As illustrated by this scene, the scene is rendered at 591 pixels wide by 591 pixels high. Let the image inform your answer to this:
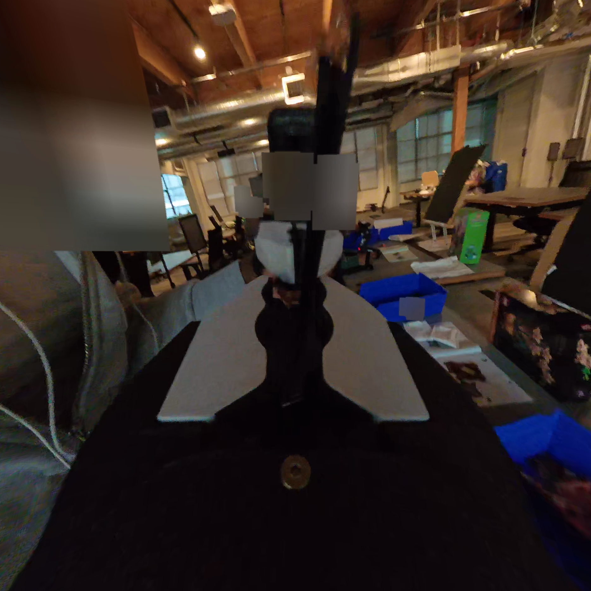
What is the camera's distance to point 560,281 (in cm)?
68.2

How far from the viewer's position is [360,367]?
0.075 m

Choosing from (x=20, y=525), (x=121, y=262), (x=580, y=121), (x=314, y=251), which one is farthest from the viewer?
(x=580, y=121)

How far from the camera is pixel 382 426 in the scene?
0.061 metres

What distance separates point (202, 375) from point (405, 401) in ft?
0.186

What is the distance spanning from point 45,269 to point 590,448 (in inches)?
31.97

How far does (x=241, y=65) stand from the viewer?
4.389 m

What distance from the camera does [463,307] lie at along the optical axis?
1.048 metres

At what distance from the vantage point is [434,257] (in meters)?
1.551

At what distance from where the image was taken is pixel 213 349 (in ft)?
0.268

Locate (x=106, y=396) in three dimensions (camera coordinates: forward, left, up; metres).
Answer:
(0.272, 0.202, -0.109)

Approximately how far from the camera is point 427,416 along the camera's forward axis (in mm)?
63

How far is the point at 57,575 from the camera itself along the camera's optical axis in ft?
0.126

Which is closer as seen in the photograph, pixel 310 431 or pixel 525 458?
pixel 525 458

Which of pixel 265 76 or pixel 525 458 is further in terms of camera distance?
pixel 265 76

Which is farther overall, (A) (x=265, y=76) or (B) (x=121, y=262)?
(A) (x=265, y=76)

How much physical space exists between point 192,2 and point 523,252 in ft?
16.120

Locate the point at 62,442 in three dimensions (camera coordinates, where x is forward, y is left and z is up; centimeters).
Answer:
(21.3, 19.5, -12.4)

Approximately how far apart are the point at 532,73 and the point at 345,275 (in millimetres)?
6518

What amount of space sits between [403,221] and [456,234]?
865mm

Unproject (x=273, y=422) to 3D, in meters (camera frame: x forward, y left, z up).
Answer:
(0.885, 0.078, -0.446)

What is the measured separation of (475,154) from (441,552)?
1924mm

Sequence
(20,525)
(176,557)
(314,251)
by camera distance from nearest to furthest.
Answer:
(176,557), (314,251), (20,525)
